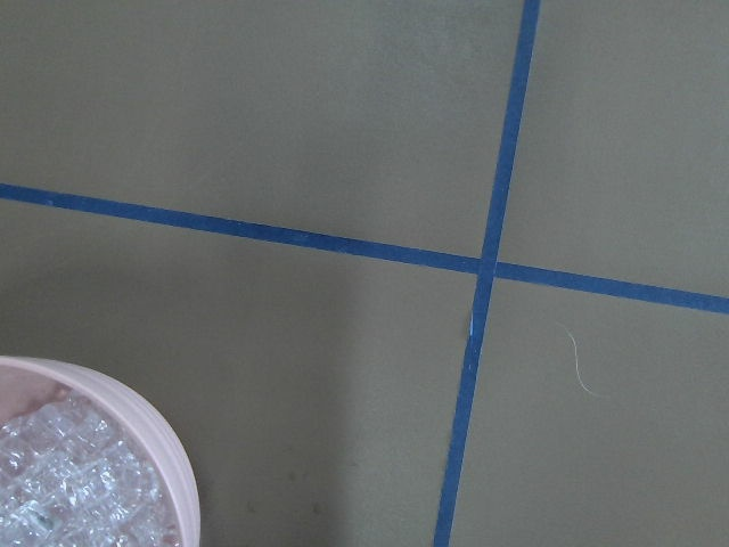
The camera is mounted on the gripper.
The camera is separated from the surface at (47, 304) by 34.9 centimeters.
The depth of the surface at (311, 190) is 34.2 centimeters.
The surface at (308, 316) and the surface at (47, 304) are 17.4 centimeters apart.
